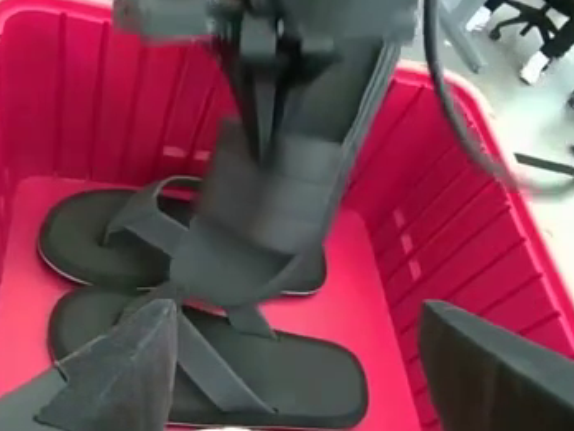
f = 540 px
So how far away from us is the surface at column 355, row 121 in this picture? No need to be exact.
31 centimetres.
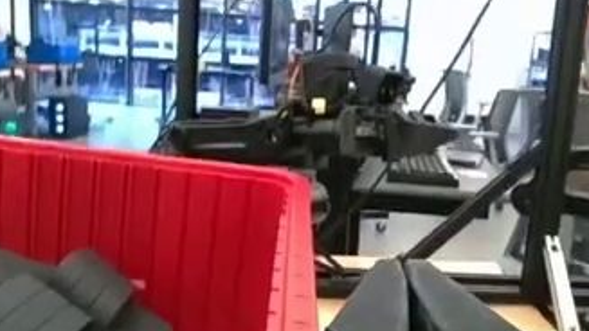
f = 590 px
So how far away from us is the surface at column 173, row 232 in this picture? No need to be exact.
64 centimetres.
